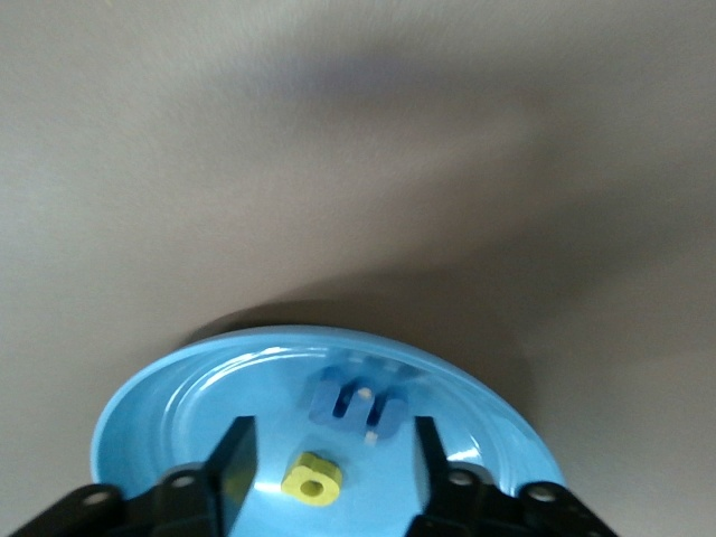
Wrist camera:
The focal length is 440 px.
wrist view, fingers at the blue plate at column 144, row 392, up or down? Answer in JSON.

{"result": "up"}

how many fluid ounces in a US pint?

There are 16 US fluid ounces in a US pint.

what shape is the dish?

It's round with a raised rim, and looks oval from this angle.

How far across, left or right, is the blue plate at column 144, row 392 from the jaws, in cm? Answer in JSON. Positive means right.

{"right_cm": -7.2}

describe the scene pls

A shiny dish sits on a plain beige-grey surface with a couple of small plastic-looking pieces in it. Two black gripper fingers reach in from the bottom of the frame, and soft shadows fall across the surface behind the dish.

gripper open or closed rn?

Open

